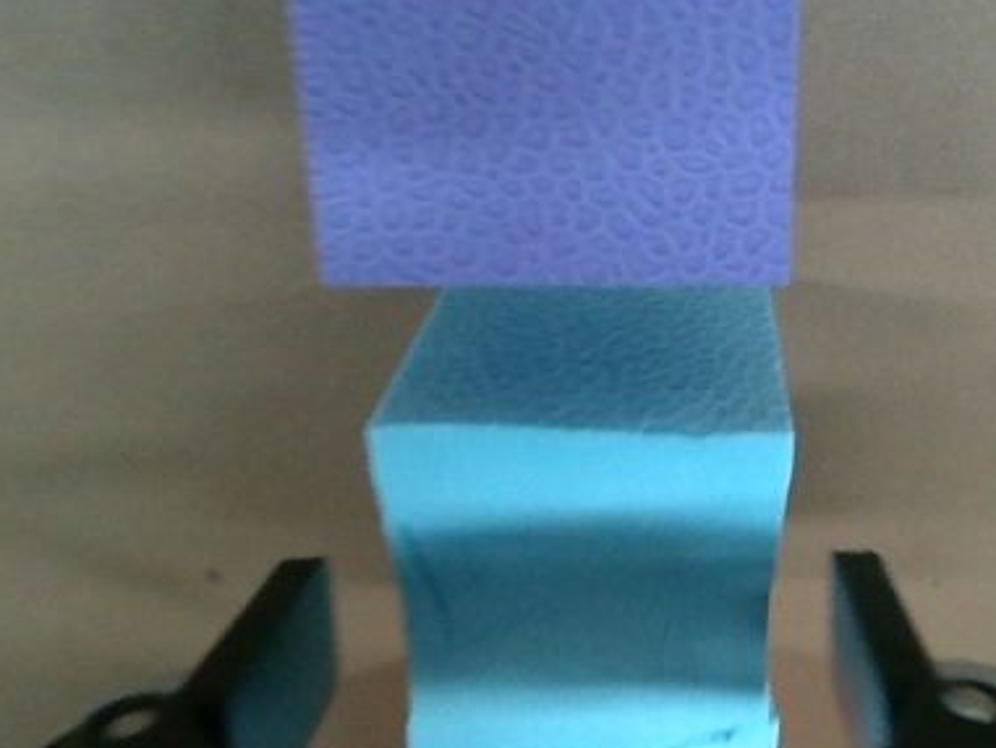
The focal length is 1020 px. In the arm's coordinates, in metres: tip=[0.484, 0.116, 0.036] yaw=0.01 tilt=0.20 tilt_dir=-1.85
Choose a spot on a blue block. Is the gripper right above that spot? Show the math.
Blue block: pixel (586, 563)
Spot straight below the gripper: (583, 594)
Offset right in the picture ≈ 0.004 m
Offset up in the picture ≈ 0.021 m
Picture right, in the arm's axes = (cos(yaw), sin(yaw)) = (cos(0.01), sin(0.01)) = (1.000, 0.010)
Picture up, in the arm's axes = (-sin(yaw), cos(yaw)) = (-0.010, 1.000)
Move = offset right × picture right + offset up × picture up = 0.004 × (1.000, 0.010) + 0.021 × (-0.010, 1.000) = (0.004, 0.021) m
New position = tip + move = (0.484, 0.116) + (0.004, 0.021) = (0.488, 0.137) m
Length of the move = √(0.004² + 0.021²) = 0.021 m
Lined up (within 0.02 m)? 0.021 ≥ 0.02, so no
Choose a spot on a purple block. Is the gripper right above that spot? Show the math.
Purple block: pixel (539, 30)
Spot straight below the gripper: (583, 594)
Offset right in the picture ≈ 0.001 m
Offset up in the picture ≈ 0.093 m
Picture right, in the arm's axes = (cos(yaw), sin(yaw)) = (cos(0.01), sin(0.01)) = (1.000, 0.010)
Picture up, in the arm's axes = (-sin(yaw), cos(yaw)) = (-0.010, 1.000)
Move = offset right × picture right + offset up × picture up = 0.001 × (1.000, 0.010) + 0.093 × (-0.010, 1.000) = (0.000, 0.093) m
New position = tip + move = (0.484, 0.116) + (0.000, 0.093) = (0.484, 0.209) m
Length of the move = √(0.000² + 0.093²) = 0.093 m
Lined up (within 0.02 m)? 0.093 ≥ 0.02, so no
